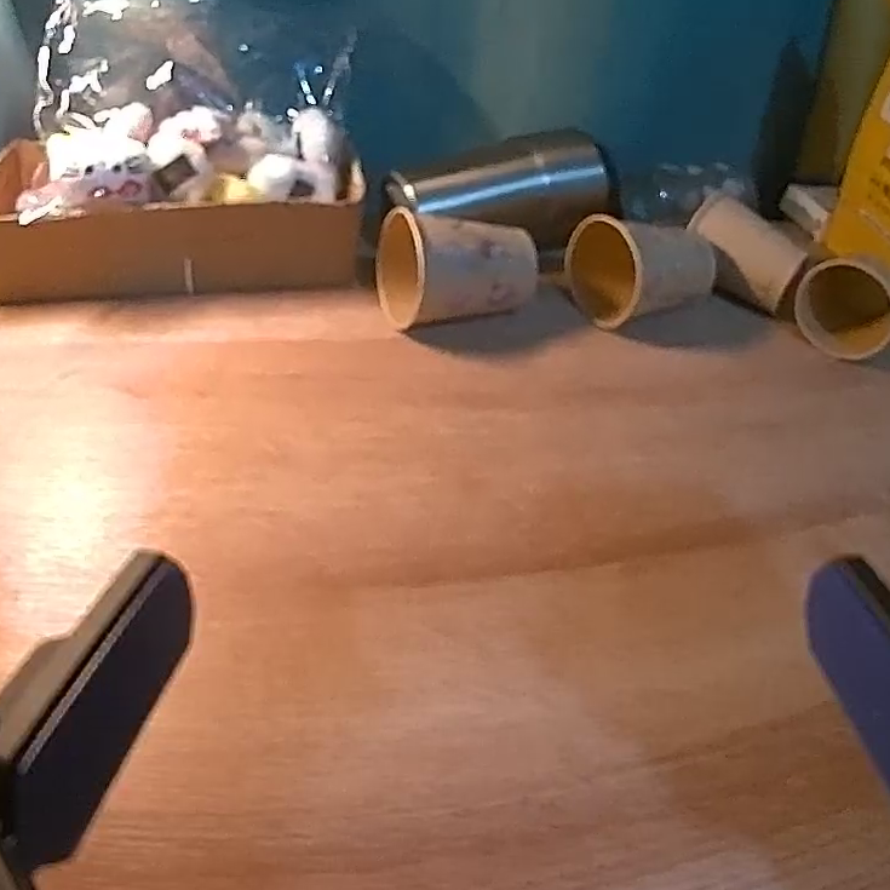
Question: How wide is the paper cup located at [440, 269] where the fingers would close on it in inches? Round it.
Answer: Probably around 2 inches.

Question: Find the distance between the cardboard box located at [158, 247] and the camera. (Unit: inches) Round it.
Answer: I'd say 16 inches.

Question: The length of the paper cup located at [440, 269] is what in inches? Round it.
Answer: Estimated 4 inches.

